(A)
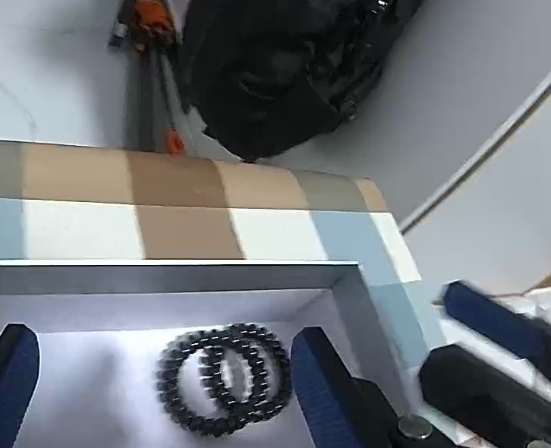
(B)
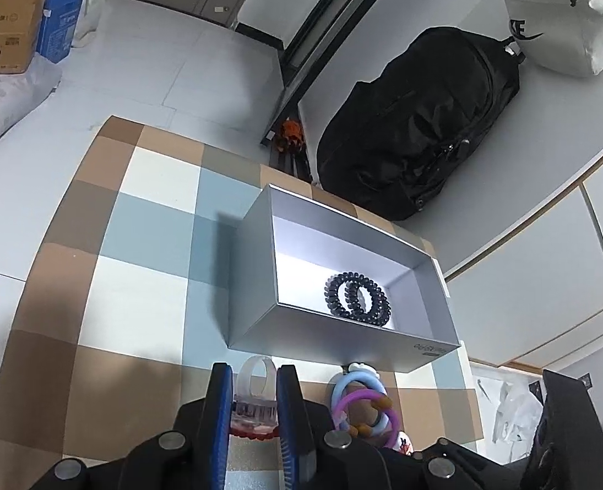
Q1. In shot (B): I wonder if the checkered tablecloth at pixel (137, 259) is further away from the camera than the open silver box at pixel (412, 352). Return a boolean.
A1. False

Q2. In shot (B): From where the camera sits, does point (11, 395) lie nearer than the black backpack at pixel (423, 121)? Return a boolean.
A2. True

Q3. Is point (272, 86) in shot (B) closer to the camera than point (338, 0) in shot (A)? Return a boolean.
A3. False

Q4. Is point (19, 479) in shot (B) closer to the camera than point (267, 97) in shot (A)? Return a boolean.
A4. True

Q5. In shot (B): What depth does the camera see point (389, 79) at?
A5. About 0.585 m

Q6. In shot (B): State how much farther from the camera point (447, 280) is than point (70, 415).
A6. About 0.463 m

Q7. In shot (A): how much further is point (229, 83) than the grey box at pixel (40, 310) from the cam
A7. About 0.336 m

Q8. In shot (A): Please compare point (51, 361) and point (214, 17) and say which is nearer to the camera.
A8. Point (51, 361)

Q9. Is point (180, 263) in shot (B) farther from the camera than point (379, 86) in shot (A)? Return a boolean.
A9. False

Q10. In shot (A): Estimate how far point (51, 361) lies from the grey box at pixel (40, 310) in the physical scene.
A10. About 0.028 m

